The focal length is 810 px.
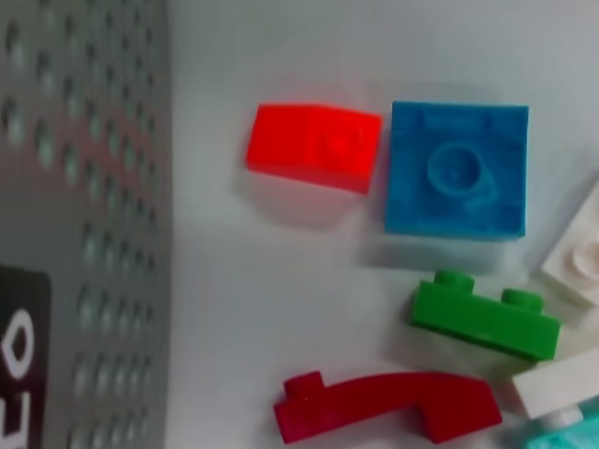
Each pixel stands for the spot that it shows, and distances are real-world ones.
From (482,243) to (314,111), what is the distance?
53 millimetres

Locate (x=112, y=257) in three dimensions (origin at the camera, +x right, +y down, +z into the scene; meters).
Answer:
(-0.033, 0.006, 0.142)

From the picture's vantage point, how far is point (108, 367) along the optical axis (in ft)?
0.457

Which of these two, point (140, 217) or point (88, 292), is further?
point (140, 217)

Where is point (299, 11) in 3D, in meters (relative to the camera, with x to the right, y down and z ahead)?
(0.000, -0.058, 0.218)

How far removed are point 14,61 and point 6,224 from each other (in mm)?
21

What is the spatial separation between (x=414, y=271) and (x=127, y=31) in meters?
0.091

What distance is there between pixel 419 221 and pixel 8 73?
118mm

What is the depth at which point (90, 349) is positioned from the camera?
5.09 inches

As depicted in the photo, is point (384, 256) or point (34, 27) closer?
point (34, 27)

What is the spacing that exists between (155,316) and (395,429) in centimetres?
6.5

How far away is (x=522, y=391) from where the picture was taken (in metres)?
0.183

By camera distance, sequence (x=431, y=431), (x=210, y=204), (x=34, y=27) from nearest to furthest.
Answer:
1. (x=34, y=27)
2. (x=431, y=431)
3. (x=210, y=204)

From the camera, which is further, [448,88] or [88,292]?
[448,88]

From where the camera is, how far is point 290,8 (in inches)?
8.59

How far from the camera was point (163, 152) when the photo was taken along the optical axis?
188 millimetres

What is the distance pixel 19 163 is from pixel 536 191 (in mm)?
140

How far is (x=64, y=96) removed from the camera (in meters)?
0.120

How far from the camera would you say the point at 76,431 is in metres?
0.123

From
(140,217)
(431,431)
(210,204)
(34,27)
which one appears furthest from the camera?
(210,204)

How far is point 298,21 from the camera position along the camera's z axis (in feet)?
0.713

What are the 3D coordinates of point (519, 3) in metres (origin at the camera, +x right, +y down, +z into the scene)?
(0.057, -0.058, 0.215)

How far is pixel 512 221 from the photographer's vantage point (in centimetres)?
19.4
